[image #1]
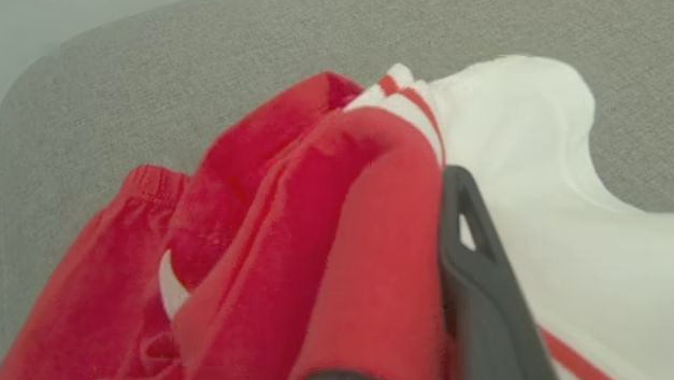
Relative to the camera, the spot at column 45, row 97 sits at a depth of three hundred forty-six millimetres.
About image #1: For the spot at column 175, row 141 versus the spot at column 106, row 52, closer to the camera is the spot at column 175, row 141.
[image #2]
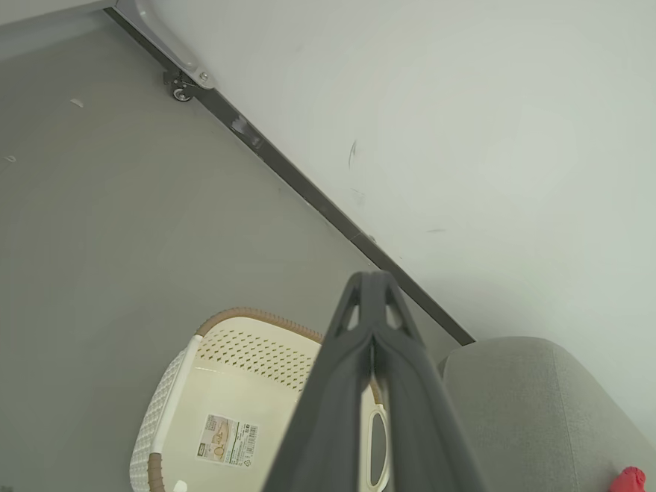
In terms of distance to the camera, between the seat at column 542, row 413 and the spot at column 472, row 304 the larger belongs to the spot at column 472, row 304.
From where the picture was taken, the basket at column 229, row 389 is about five hundred seventy-three millimetres away.
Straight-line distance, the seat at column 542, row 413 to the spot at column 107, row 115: nine hundred twenty-one millimetres.
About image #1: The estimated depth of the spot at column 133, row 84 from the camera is three hundred fifty-one millimetres.
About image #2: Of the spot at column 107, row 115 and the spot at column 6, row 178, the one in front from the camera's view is the spot at column 6, row 178.
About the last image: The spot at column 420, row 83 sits six hundred ninety-one millimetres from the camera.
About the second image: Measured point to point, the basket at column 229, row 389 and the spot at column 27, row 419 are two hundred thirty-eight millimetres apart.
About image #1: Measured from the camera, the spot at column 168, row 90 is three hundred forty-five millimetres away.
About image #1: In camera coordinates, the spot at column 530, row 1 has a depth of three hundred seventy-three millimetres.
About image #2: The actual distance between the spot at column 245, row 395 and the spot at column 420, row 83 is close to six hundred forty-four millimetres.
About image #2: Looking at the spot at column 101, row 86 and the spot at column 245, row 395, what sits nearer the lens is the spot at column 245, row 395.
